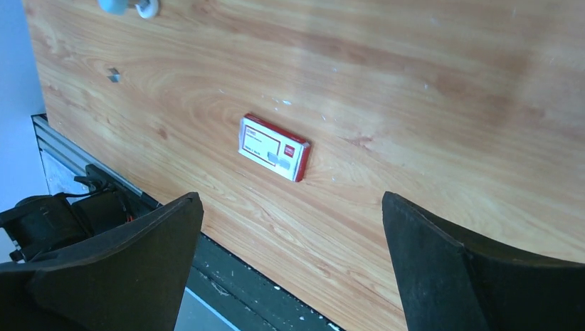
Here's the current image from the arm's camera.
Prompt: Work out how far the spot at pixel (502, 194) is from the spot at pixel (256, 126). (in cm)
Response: 19.9

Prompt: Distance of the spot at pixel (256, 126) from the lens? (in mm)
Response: 283

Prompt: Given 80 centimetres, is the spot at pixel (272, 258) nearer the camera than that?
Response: Yes.

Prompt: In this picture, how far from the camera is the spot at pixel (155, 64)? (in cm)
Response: 35.1

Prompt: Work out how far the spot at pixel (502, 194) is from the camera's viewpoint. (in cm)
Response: 20.1

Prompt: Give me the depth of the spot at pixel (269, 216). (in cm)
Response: 32.9

